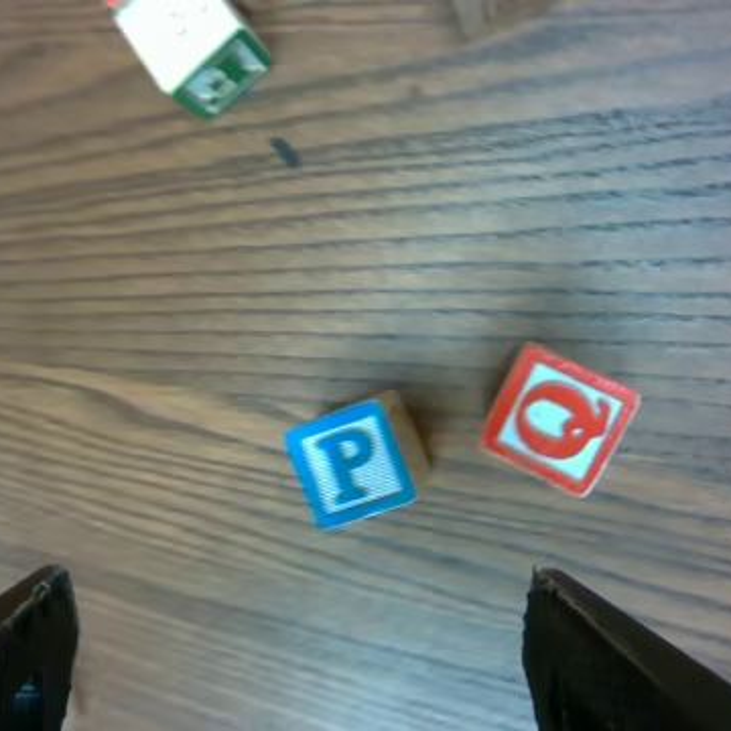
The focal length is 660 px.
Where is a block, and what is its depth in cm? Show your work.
Location: (561, 415)
Edges: (502, 392), (614, 448)
Size in pixels = √((614 - 502)² + (448 - 392)²) = 125 px
True size ≈ 2.9 cm
Depth = focal length · true size / size in pixels = 660 · 2.9 / 125 = 15.3 cm
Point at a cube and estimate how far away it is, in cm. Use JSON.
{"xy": [191, 39], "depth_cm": 18.8}
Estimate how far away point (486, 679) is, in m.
0.202
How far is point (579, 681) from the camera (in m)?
0.078
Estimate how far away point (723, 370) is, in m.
0.176
